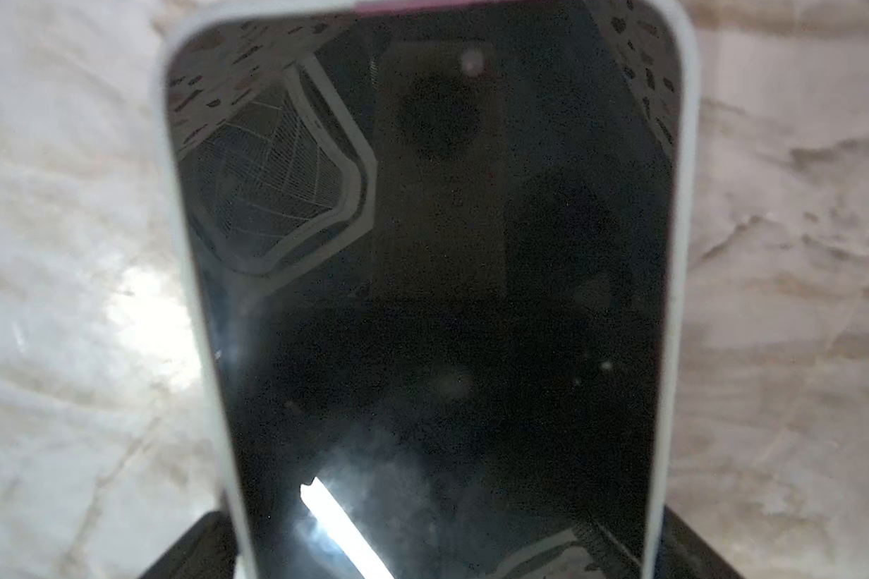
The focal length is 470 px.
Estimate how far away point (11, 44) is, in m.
0.07
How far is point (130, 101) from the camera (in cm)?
7.6
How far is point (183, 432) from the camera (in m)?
0.09
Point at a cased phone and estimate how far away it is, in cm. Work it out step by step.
Pixel: (423, 298)
Opposite edges: (195, 323), (681, 318)
Apparent size = √((681 − 195)² + (323 − 318)²) = 486 px
True size ≈ 8.6 cm
Depth = focal length × true size / apparent size = 470 × 8.6 / 486 = 8.3 cm
